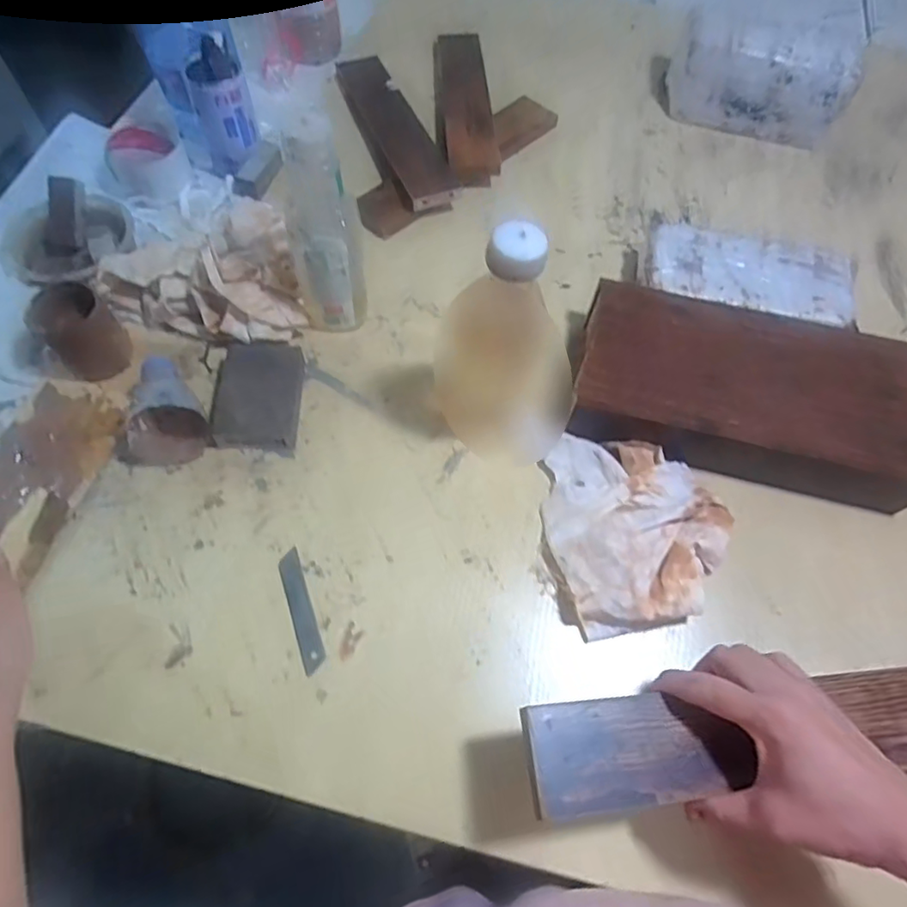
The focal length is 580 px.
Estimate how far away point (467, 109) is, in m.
0.731
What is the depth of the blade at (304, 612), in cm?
46.2
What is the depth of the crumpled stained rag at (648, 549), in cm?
48.6
